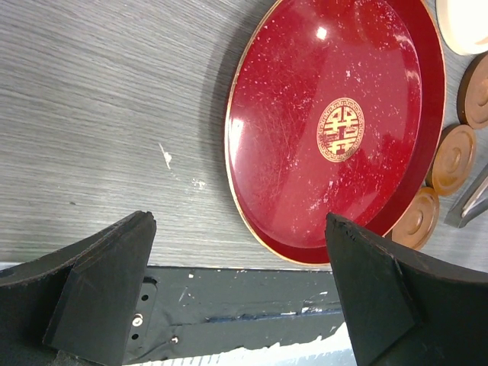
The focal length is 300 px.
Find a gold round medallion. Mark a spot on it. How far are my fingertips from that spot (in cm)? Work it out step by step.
Where the fingertips would meet: at (237, 221), depth ≈ 14.9 cm
Gold round medallion: at (339, 129), depth ≈ 32.7 cm
Forward = object depth - fingertip depth = 32.7 - 14.9 = 17.8 cm
Right of the fingertips ≈ 10.7 cm
Down from the fingertips ≈ -7.9 cm
Total distance = √(forward² + right² + down²) = √(17.8² + 10.7² + (-7.9)²) = 22.2 cm
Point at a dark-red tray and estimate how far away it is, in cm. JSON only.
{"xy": [305, 91], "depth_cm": 29.2}
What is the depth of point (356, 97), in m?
0.33
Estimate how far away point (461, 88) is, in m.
0.41
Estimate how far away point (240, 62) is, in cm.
23.1
